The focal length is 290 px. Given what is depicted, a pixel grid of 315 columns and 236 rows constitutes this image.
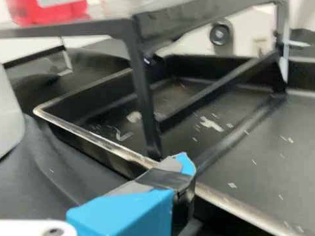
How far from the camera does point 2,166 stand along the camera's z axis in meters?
0.345

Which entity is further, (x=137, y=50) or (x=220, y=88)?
(x=220, y=88)

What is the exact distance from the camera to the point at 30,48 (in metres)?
0.805

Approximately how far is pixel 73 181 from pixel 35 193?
0.044 m

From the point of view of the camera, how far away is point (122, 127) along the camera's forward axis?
39.4 cm

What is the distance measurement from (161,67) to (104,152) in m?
0.285

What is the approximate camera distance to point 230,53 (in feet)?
1.797

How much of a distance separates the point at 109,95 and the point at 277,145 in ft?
0.859

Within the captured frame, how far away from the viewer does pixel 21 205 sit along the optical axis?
0.891 ft

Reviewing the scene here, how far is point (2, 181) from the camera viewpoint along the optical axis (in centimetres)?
31.4

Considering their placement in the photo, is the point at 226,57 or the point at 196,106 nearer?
the point at 196,106

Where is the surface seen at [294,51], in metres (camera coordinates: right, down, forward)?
(0.254, -0.124, 0.571)

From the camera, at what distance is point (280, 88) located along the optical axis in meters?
0.398

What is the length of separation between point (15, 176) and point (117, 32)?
215 millimetres

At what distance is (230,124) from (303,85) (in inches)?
4.66

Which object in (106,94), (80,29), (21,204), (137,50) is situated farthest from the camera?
(106,94)

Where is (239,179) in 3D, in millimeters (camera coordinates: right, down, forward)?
(73, 55, 263)

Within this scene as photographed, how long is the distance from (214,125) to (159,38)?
0.597ft

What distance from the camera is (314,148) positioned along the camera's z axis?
28.8 centimetres

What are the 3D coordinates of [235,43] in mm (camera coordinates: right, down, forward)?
(138, -132, 539)

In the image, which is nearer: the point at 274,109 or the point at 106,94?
the point at 274,109

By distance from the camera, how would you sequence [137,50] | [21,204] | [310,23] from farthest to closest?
1. [310,23]
2. [21,204]
3. [137,50]

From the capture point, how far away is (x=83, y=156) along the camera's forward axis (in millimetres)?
342
